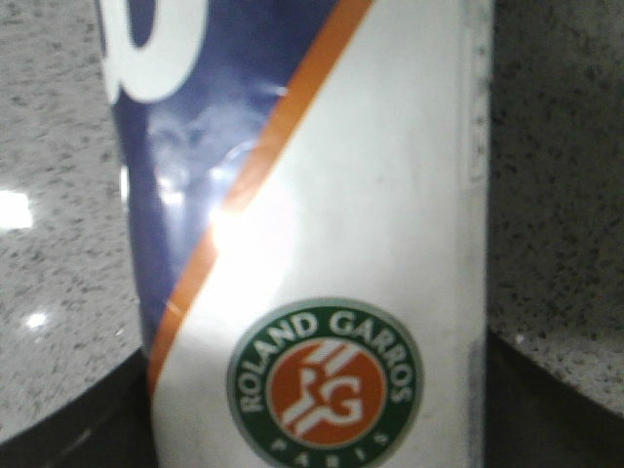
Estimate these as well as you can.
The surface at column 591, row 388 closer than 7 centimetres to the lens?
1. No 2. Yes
1. No
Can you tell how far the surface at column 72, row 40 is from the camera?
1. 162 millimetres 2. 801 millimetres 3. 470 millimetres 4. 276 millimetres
1. 162 millimetres
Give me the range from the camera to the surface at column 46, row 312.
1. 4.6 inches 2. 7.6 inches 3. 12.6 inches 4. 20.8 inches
2. 7.6 inches
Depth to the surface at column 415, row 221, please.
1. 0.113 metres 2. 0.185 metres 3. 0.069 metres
3. 0.069 metres
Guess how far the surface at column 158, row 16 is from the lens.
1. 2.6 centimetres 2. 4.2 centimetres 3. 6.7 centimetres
3. 6.7 centimetres
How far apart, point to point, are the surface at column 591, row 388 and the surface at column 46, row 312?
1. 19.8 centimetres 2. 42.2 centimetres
1. 19.8 centimetres
